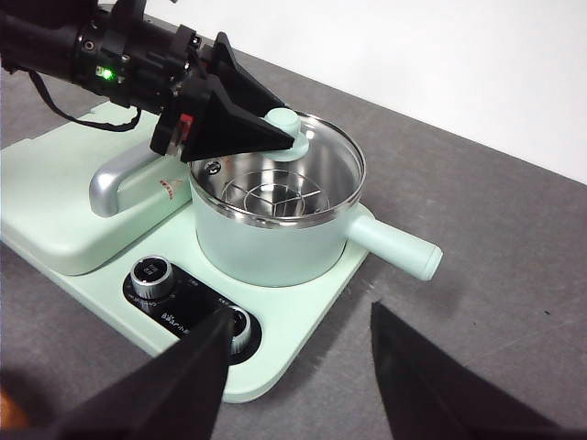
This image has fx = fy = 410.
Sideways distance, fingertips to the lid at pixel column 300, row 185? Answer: left 0.1 cm
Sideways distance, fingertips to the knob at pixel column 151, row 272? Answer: left 12.5 cm
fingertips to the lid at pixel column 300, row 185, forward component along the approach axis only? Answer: roughly 27.9 cm
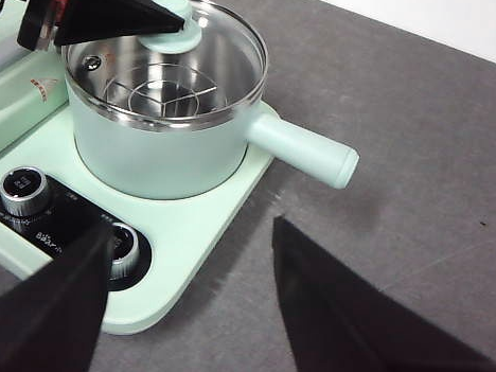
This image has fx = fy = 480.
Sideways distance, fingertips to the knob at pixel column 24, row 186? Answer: left 12.2 cm
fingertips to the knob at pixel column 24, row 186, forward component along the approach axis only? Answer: roughly 20.3 cm
